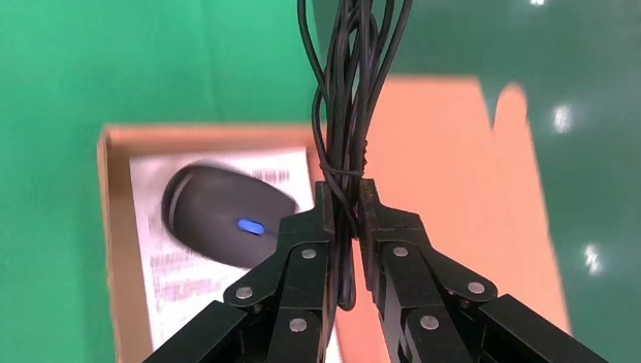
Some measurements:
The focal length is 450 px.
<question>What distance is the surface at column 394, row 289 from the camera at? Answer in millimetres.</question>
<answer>Approx. 99 millimetres</answer>
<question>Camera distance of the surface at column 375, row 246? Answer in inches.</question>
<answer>Approx. 4.8 inches</answer>
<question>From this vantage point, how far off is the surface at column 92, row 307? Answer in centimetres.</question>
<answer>Approx. 29.3 centimetres</answer>
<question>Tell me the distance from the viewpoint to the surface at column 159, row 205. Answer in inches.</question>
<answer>Approx. 12.8 inches</answer>
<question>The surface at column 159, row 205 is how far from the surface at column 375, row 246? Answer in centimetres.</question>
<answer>Approx. 24.2 centimetres</answer>
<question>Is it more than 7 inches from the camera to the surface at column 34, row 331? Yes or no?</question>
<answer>Yes</answer>
